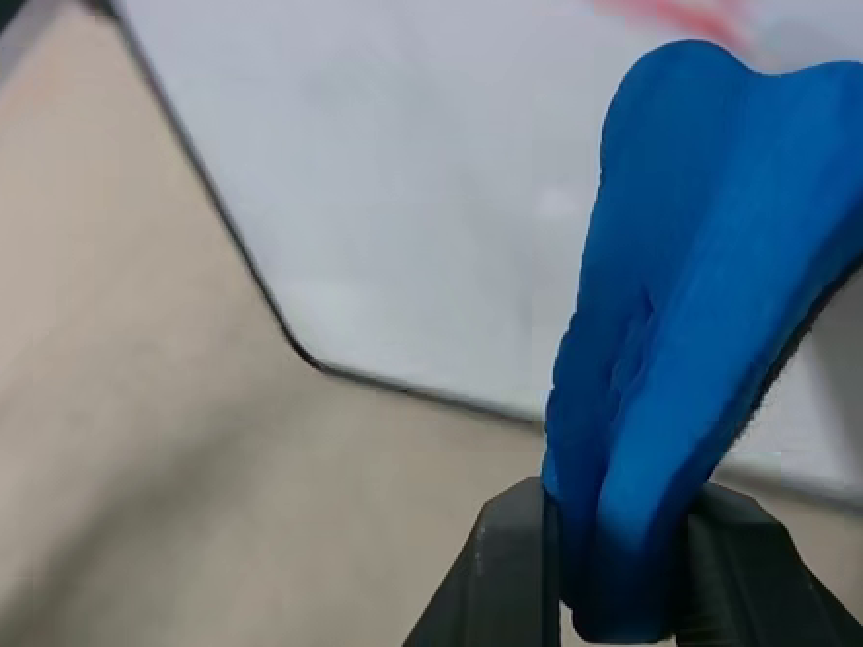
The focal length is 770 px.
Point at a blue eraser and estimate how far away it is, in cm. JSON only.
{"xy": [750, 188], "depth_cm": 8.1}
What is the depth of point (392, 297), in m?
0.19
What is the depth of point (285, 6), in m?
0.14
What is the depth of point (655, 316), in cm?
8.5
